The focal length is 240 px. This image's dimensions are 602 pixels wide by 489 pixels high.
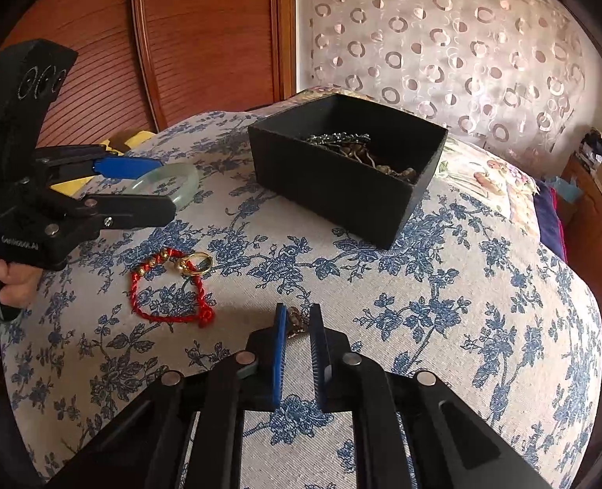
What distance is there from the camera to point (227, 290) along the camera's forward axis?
14.2 cm

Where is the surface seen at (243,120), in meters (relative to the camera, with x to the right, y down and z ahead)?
(-0.081, -0.178, 0.306)

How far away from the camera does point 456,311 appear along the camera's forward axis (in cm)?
12.8

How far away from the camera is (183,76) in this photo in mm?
681

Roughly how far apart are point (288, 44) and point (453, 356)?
2.33 metres

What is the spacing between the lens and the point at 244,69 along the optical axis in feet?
2.95

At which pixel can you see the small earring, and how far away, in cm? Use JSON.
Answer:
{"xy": [295, 321], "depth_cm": 12.9}

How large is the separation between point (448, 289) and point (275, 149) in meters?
0.15

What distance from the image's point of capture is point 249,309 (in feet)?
0.44

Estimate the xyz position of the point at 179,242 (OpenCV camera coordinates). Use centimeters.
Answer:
(-9.2, -0.2, 16.7)

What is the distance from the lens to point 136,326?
0.404 feet

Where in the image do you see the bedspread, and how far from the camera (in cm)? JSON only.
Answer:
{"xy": [475, 301], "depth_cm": 13.1}

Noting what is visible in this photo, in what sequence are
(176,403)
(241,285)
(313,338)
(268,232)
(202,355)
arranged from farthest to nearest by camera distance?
1. (268,232)
2. (241,285)
3. (202,355)
4. (313,338)
5. (176,403)

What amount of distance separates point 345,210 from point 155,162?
0.500 ft

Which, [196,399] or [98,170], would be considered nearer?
[196,399]

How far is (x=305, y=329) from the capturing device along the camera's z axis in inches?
4.96

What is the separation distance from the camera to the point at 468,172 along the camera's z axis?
76.4 cm

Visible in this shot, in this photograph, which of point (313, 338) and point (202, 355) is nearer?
point (313, 338)

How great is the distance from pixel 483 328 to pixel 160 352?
0.669 ft
